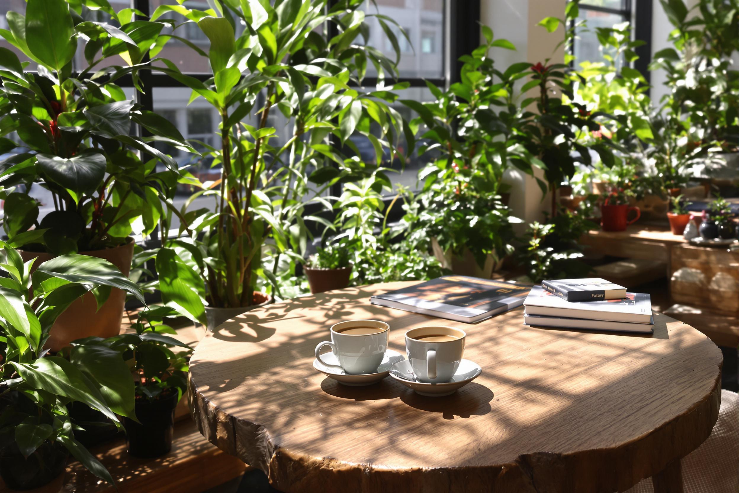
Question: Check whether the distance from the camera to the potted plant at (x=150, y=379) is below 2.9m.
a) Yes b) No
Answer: a) Yes

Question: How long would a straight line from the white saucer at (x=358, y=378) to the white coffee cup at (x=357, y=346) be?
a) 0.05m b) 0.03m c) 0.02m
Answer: a) 0.05m

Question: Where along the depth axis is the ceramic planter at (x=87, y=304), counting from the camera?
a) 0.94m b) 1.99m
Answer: b) 1.99m

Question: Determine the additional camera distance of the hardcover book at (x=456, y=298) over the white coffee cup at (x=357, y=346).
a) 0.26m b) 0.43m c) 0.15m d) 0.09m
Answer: b) 0.43m

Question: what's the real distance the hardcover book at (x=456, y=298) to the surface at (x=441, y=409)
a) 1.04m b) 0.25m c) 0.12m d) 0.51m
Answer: d) 0.51m

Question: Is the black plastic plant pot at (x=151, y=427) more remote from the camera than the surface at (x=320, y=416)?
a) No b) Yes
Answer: b) Yes

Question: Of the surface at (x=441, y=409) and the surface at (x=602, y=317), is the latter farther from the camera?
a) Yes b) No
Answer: a) Yes

